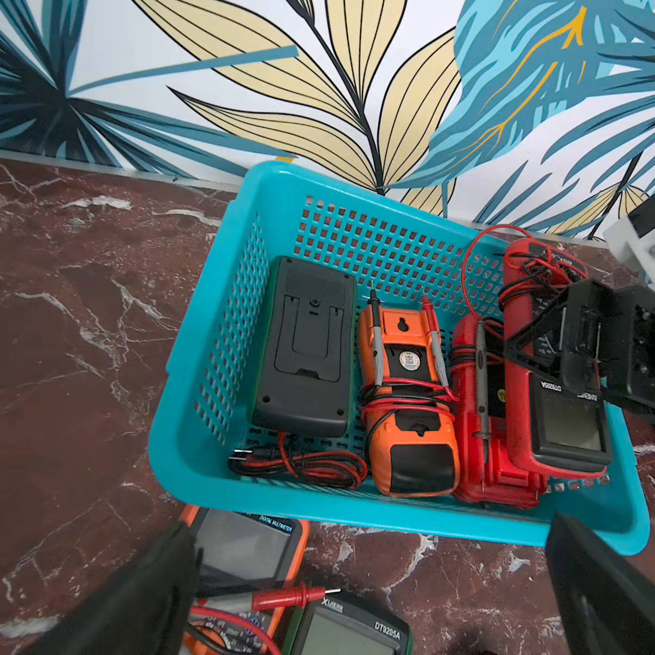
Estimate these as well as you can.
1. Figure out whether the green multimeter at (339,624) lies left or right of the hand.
Left.
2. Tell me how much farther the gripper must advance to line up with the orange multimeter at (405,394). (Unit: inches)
7.9 inches.
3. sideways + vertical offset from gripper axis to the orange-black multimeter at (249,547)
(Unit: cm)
Left by 8.0 centimeters and down by 13.9 centimeters.
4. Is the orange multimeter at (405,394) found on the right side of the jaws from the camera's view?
Yes.
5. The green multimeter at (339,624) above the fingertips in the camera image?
No.
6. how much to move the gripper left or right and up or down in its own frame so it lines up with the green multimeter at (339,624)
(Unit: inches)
Left by 0.9 inches and down by 7.6 inches.
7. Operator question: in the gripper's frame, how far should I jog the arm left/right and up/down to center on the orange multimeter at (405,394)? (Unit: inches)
Right by 1.1 inches and down by 4.2 inches.
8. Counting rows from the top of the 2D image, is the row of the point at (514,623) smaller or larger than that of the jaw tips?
Larger.
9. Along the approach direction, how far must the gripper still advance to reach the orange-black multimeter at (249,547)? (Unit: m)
0.089 meters.
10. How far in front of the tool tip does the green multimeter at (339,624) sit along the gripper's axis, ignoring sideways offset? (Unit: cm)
7.4 centimeters.
